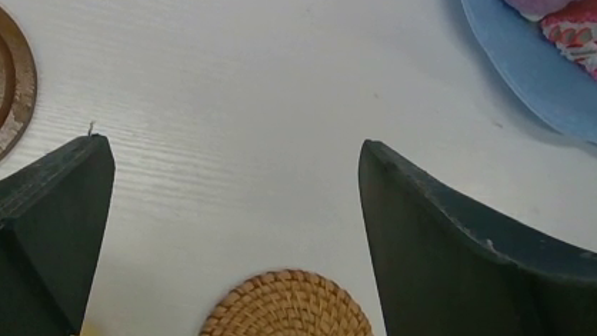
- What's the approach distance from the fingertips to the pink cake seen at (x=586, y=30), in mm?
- Close to 181 mm.
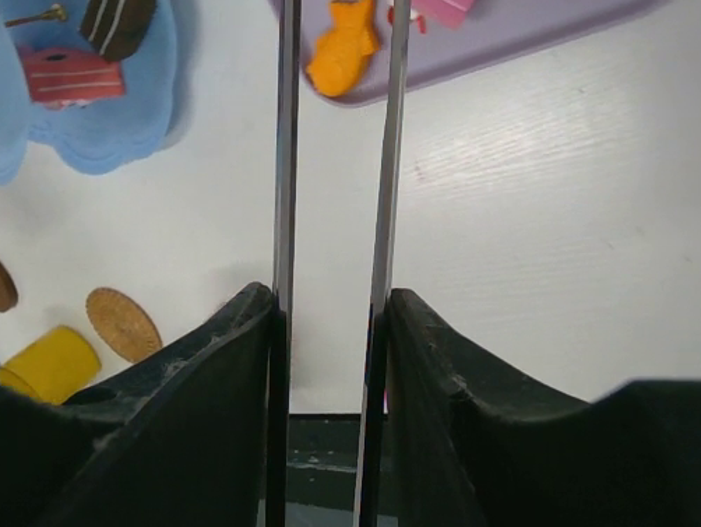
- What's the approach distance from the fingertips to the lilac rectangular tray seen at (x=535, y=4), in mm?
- Close to 184 mm.
